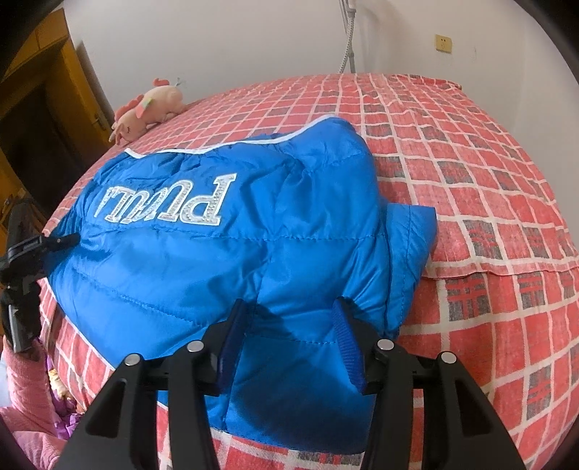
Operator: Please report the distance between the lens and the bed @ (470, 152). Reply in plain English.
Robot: I'd estimate 22.6 cm.
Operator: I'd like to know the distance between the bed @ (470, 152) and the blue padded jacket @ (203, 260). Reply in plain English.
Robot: The distance is about 36.8 cm.
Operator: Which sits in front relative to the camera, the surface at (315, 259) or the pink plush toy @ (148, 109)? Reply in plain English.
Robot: The surface at (315, 259) is closer.
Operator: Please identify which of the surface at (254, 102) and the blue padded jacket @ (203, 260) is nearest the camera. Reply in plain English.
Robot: the blue padded jacket @ (203, 260)
